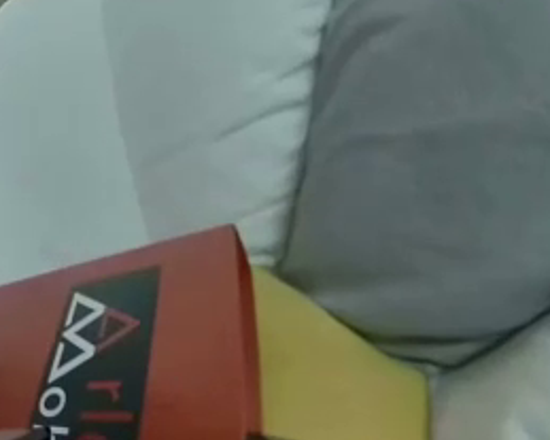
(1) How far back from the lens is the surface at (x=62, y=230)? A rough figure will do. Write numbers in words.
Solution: Twenty-five centimetres.
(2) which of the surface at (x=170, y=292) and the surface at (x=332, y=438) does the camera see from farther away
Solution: The surface at (x=332, y=438).
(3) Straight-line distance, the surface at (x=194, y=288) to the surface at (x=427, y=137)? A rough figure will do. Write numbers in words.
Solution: Thirteen centimetres.
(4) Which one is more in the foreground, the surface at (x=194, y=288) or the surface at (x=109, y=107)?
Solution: The surface at (x=194, y=288).
